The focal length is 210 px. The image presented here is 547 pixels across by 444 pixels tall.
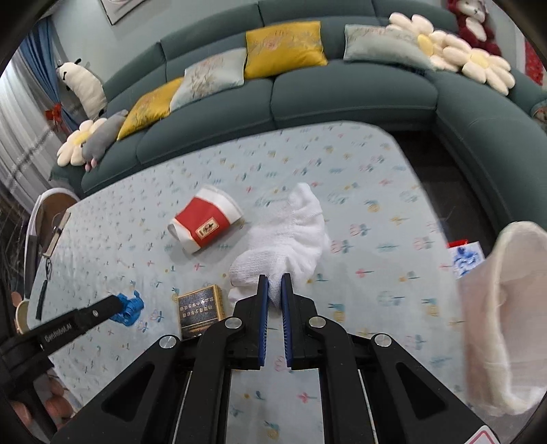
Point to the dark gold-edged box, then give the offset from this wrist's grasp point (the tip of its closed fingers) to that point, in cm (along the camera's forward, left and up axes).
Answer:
(200, 309), offset (7.8, 8.1, -4.9)

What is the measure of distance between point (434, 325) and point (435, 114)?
85.9cm

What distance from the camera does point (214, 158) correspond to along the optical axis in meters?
0.396

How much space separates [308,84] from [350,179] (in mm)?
623

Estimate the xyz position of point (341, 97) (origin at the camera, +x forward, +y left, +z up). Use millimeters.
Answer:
(631, -239, 477)

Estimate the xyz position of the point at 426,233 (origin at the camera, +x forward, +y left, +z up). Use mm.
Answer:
(198, -173, -4)

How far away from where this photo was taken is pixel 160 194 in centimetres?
38.1

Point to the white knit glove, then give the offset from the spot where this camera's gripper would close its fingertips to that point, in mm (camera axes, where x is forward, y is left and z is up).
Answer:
(294, 232), offset (8, -11, 35)

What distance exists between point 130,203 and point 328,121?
2.292 feet

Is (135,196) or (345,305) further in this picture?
(135,196)

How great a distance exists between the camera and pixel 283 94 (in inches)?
26.92

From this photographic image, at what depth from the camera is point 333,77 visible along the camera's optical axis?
2.113ft

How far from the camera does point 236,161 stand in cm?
36.7

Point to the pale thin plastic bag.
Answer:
[506,307]

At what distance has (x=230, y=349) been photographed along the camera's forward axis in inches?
2.75

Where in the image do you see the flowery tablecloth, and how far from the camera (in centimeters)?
[376,178], 26.2 centimeters

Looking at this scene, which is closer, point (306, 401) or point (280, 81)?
point (306, 401)

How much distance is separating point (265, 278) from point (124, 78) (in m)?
1.902

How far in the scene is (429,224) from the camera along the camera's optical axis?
203mm

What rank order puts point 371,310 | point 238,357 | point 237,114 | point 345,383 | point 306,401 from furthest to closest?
1. point 237,114
2. point 371,310
3. point 306,401
4. point 238,357
5. point 345,383

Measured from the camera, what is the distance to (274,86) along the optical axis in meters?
0.740
